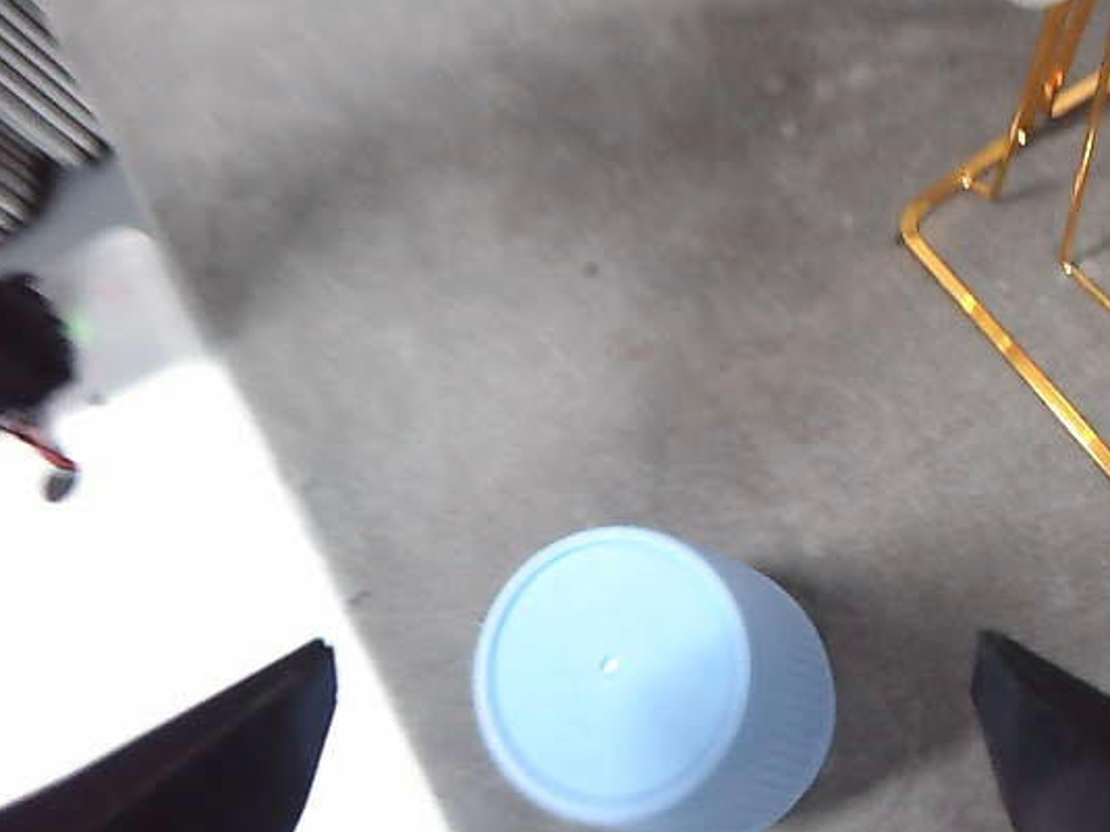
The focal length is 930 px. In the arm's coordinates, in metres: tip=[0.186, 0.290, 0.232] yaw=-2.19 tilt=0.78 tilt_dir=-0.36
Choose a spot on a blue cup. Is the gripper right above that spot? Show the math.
Blue cup: at (658, 687)
Where the gripper would land: (733, 712)
Gap right in the image ≈ -0.015 m
Gap up in the image ≈ 0.005 m
Image right, in the arm's axes = (cos(yaw), sin(yaw)) = (cos(-2.19), sin(-2.19)) = (-0.580, -0.814)
Image up, in the arm's axes = (-sin(yaw), cos(yaw)) = (0.814, -0.580)
Move = gap right × image right + gap up × image up = -0.015 × (-0.580, -0.814) + 0.005 × (0.814, -0.580) = (0.013, 0.009) m
Goal = tip + move = (0.186, 0.290) + (0.013, 0.009) = (0.199, 0.299) m
Distance to move = √(0.013² + 0.009²) = 0.016 m
Lined up (within 0.02 m)? 0.016 < 0.02, so yes
